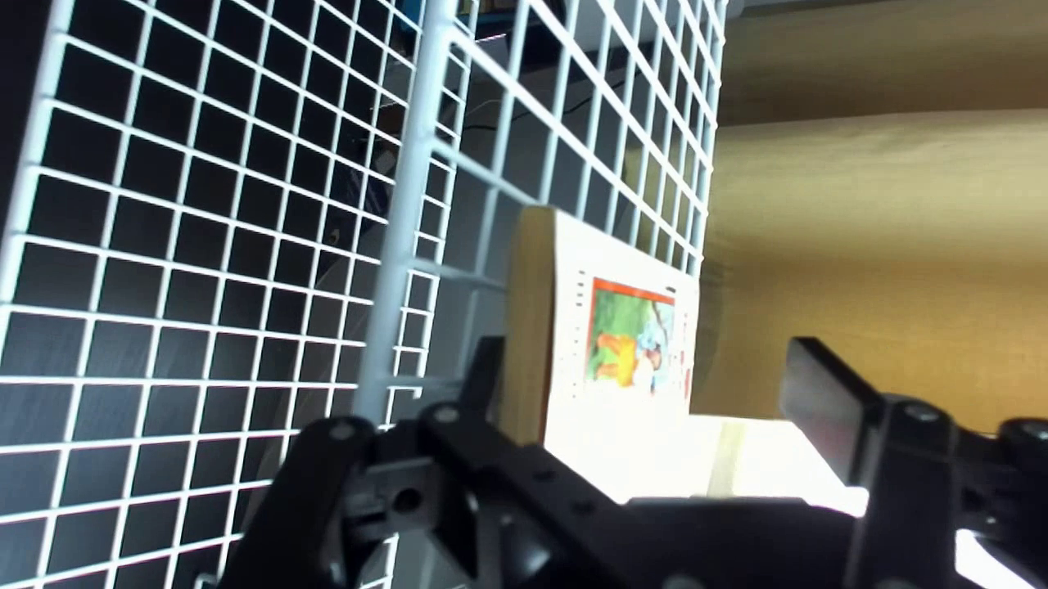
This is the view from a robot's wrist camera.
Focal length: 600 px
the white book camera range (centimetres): 19.9
